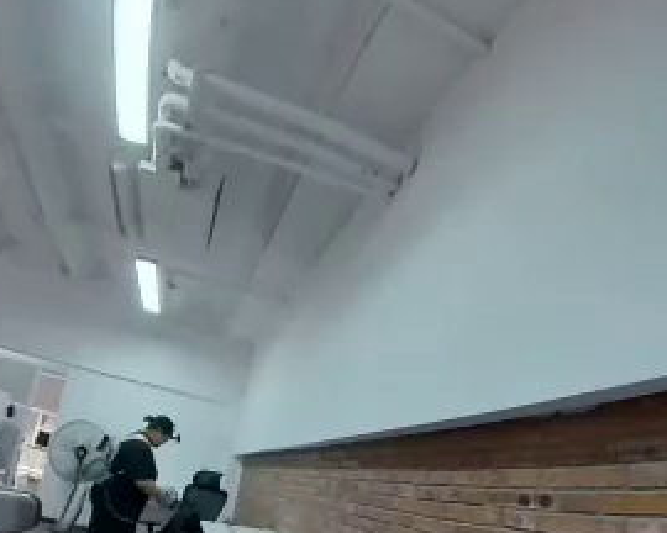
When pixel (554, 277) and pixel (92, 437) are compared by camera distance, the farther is pixel (92, 437).
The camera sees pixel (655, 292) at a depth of 62 centimetres.
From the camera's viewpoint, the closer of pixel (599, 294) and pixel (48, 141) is pixel (599, 294).
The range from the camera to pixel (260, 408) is 339 centimetres.
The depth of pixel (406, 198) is 192 centimetres.
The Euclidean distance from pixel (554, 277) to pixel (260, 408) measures 312 centimetres.
